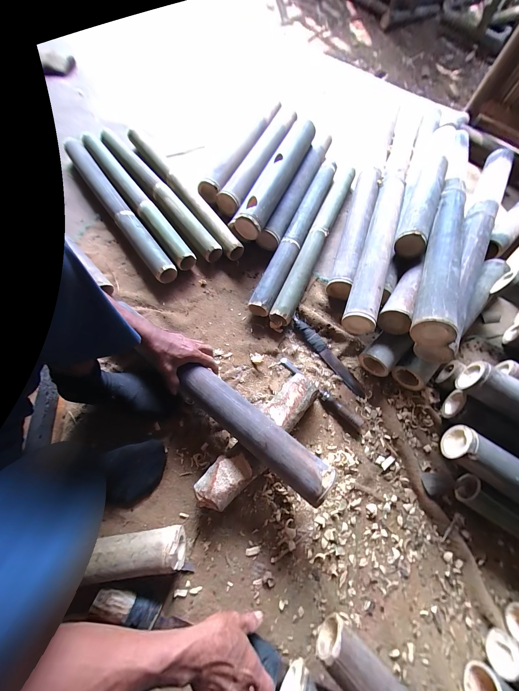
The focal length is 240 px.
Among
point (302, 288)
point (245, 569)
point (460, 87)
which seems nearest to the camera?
point (245, 569)

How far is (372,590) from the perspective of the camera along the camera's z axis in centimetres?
47.1

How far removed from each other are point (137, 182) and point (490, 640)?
1.348 m

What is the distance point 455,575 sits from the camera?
0.484 m

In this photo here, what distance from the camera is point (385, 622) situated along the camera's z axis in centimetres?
45.4

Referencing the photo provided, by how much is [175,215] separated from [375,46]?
1729 mm

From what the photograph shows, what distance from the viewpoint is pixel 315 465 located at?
43.6 cm

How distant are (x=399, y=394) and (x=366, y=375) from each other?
0.089 metres

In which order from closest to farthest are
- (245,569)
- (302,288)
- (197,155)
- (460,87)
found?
(245,569), (302,288), (197,155), (460,87)

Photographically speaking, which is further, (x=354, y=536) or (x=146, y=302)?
(x=146, y=302)

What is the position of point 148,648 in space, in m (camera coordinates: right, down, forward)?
(-0.145, 0.396, 0.319)

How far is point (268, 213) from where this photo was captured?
67.8cm

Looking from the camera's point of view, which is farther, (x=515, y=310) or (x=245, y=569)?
(x=515, y=310)

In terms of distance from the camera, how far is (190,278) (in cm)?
70.7

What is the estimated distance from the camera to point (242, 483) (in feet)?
1.584

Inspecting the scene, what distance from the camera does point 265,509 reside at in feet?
1.689

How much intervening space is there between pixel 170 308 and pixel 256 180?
18.59 inches

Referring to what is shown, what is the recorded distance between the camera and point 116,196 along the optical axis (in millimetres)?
733

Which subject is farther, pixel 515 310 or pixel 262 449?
pixel 515 310

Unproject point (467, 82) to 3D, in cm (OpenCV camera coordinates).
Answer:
(122.1, -154.6, 143.3)

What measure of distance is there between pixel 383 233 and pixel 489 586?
0.801 meters

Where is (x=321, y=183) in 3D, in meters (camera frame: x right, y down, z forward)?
(0.205, -0.534, 0.804)

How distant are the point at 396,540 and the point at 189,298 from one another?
0.743 m
